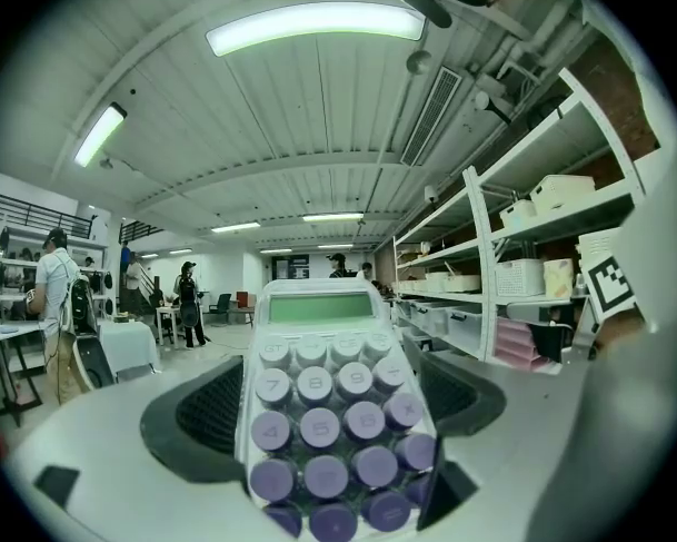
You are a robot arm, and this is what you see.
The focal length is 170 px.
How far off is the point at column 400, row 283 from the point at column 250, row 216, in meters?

3.8 meters.

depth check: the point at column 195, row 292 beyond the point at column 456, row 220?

Yes.

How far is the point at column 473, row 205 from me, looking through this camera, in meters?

1.1 meters.

